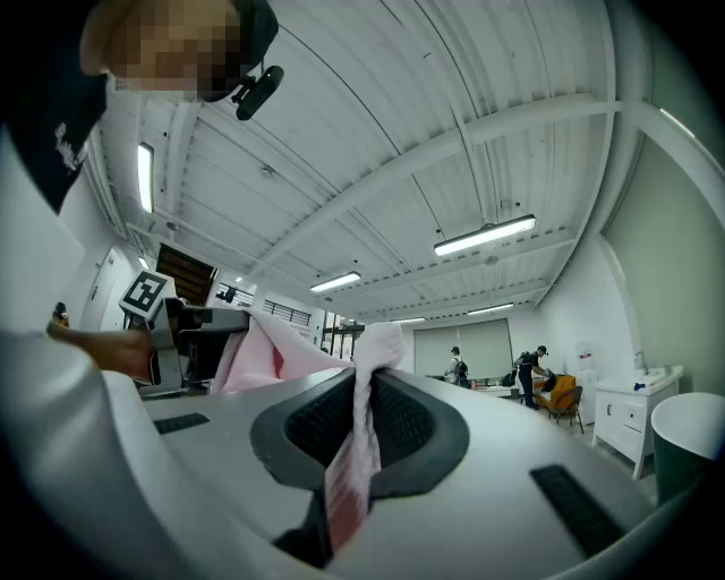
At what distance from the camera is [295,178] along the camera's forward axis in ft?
5.290

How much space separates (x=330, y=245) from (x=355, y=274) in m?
0.615

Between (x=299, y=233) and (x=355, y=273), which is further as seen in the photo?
(x=355, y=273)

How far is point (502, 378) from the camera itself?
13.124ft

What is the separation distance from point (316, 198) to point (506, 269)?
3.576m

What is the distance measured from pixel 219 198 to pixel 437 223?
9.728 ft

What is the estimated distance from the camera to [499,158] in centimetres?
114.9

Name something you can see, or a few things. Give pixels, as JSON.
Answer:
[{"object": "cloth", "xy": [356, 453]}]

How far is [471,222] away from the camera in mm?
1944

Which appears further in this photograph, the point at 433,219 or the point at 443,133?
the point at 433,219

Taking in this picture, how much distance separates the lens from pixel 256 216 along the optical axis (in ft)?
6.966

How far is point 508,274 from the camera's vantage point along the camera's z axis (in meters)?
2.984

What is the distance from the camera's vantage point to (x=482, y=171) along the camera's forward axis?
1.323 m

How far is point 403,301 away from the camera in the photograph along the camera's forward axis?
15.446ft

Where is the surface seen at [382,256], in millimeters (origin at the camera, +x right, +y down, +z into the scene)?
(300, -440, 2823)

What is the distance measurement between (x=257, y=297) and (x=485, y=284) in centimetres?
527.9

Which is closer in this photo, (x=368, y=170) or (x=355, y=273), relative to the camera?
(x=368, y=170)

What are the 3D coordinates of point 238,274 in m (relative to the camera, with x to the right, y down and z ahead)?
(-2.761, -0.180, 3.276)
